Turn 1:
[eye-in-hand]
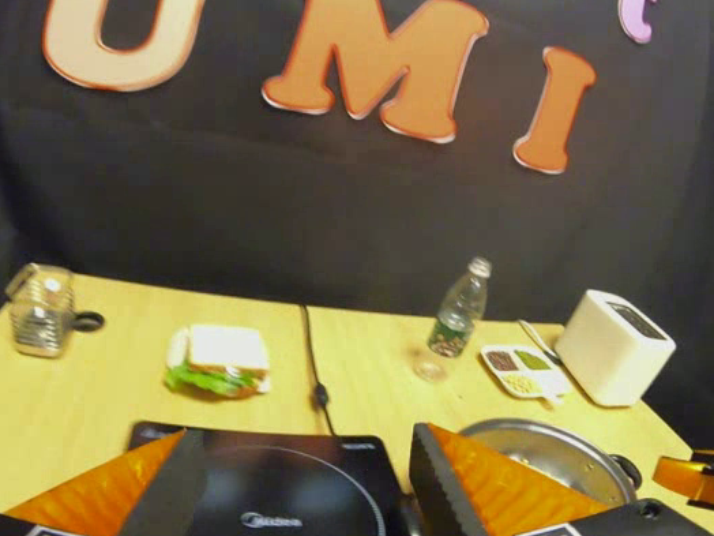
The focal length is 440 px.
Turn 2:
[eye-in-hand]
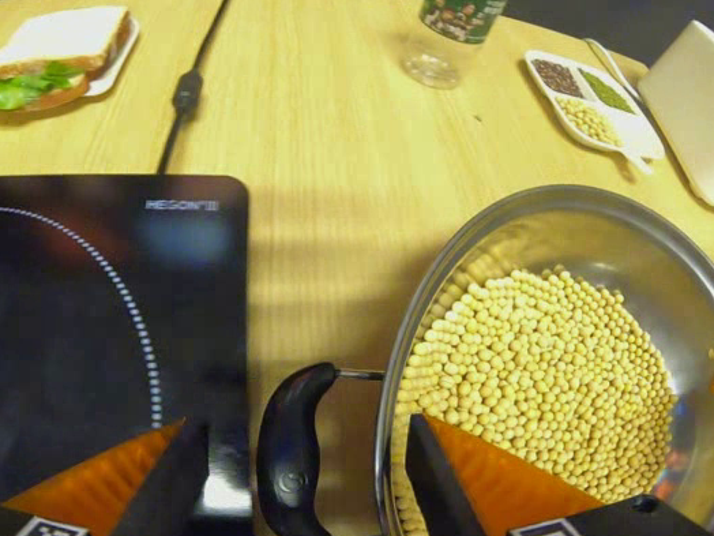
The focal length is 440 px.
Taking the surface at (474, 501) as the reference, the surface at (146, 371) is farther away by 5.8 cm.
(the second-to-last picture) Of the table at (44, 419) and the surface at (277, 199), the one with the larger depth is the surface at (277, 199).
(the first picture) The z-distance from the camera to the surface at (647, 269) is 99.6 cm.
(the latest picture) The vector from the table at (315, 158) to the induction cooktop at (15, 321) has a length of 17.6 cm.
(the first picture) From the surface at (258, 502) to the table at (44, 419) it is 22.7 cm.
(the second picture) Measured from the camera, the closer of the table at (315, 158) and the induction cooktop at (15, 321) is the induction cooktop.
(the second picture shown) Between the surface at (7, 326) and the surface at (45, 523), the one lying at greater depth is the surface at (7, 326).
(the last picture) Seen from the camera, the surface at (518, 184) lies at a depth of 25.3 cm.
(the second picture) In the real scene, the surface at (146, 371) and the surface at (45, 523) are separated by 9.8 cm, point to point.
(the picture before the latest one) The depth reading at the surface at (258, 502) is 28.2 cm.
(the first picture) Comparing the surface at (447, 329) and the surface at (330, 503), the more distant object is the surface at (447, 329).
